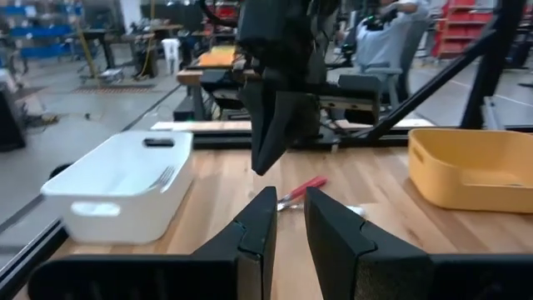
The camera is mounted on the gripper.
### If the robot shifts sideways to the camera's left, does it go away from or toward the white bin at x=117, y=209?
toward

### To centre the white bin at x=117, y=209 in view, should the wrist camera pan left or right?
left

